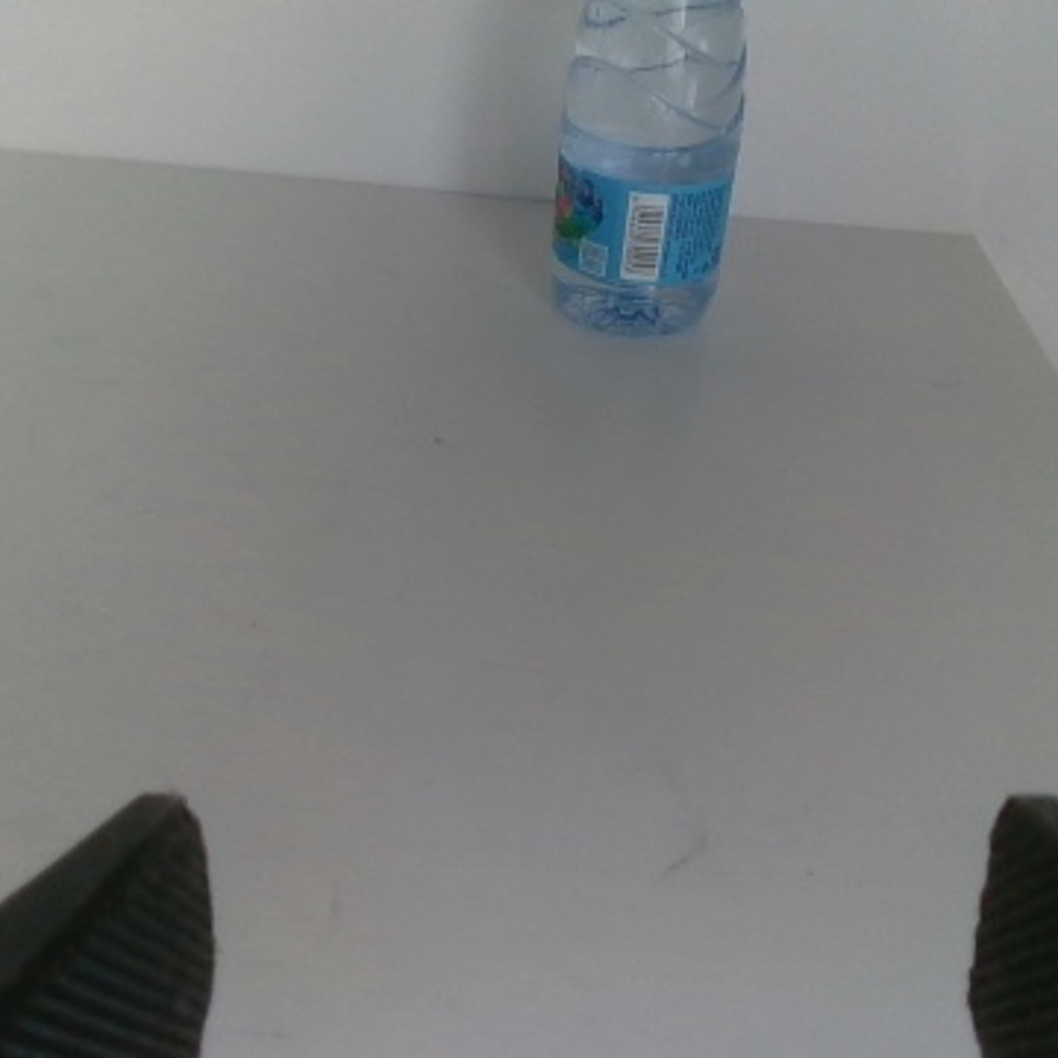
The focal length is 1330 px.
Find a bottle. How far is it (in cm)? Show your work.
Location: (659, 69)
Edges: (563, 157), (732, 172)
Apparent size = √((732 - 563)² + (172 - 157)²) = 170 px
True size ≈ 6.3 cm
Distance from the camera = focal length × true size / apparent size = 1330 × 6.3 / 170 = 49.3 cm
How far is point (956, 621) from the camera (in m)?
0.397
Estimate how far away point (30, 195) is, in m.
0.584
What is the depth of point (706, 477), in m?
0.451
